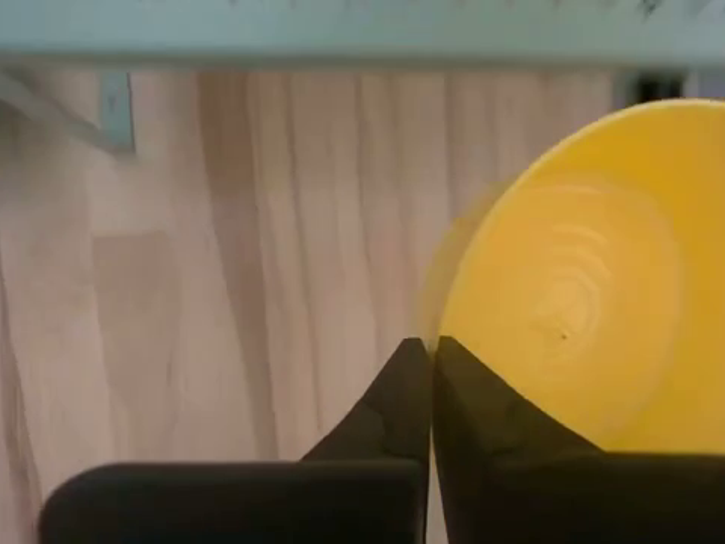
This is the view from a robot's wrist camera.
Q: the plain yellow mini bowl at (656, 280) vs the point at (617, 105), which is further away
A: the point at (617, 105)
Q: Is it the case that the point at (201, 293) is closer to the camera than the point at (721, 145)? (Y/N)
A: N
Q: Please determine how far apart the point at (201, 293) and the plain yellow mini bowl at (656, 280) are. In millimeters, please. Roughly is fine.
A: about 229 millimeters
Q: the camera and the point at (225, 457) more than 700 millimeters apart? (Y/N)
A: N
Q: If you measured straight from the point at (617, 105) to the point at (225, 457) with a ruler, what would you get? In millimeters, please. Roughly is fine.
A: about 330 millimeters
